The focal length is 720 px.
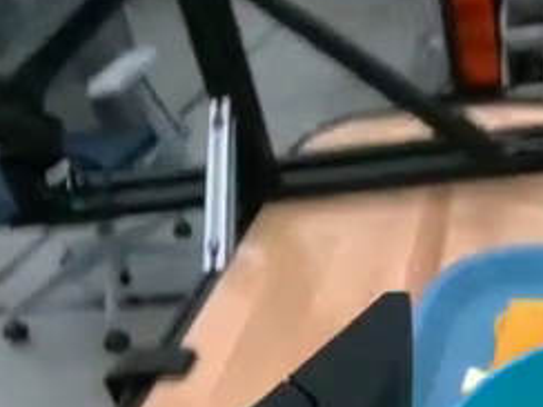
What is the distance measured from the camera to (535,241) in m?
0.517

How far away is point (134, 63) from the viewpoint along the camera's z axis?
6.557 feet

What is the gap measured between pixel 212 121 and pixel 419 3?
207.1 cm

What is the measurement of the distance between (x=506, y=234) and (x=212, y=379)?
0.242 metres

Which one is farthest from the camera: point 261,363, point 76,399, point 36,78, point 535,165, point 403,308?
point 76,399

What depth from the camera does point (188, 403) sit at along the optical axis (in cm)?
47.1

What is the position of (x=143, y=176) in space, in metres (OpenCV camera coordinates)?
(-0.127, -0.028, 0.783)

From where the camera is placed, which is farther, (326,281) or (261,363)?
(326,281)

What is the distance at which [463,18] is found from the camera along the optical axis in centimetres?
246.0

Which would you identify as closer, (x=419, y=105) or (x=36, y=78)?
(x=419, y=105)

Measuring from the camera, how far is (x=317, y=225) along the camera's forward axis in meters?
0.634

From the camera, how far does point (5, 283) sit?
261.7 cm

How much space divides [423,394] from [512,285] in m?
0.108

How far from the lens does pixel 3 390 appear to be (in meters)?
2.048

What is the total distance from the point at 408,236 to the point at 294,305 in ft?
0.369

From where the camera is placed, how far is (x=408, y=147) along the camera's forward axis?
2.206 feet

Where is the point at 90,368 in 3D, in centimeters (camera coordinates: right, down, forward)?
(-46.3, 43.5, 202.5)

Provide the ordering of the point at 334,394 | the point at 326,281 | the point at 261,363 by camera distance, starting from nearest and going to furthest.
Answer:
the point at 334,394 < the point at 261,363 < the point at 326,281

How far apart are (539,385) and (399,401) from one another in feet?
0.684

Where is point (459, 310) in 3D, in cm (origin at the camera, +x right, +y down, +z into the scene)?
(12.3, 7.0, 45.6)

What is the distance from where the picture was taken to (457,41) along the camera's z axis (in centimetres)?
249.9

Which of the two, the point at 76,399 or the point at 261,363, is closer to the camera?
the point at 261,363

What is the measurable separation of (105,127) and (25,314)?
0.677m
